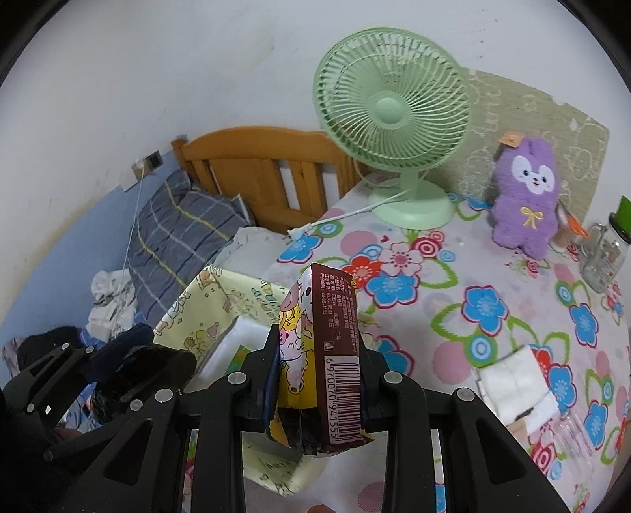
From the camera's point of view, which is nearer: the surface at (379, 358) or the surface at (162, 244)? the surface at (379, 358)
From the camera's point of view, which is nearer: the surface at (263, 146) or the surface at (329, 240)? the surface at (329, 240)
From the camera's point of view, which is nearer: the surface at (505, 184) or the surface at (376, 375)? the surface at (376, 375)
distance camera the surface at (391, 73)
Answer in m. around 0.202 m
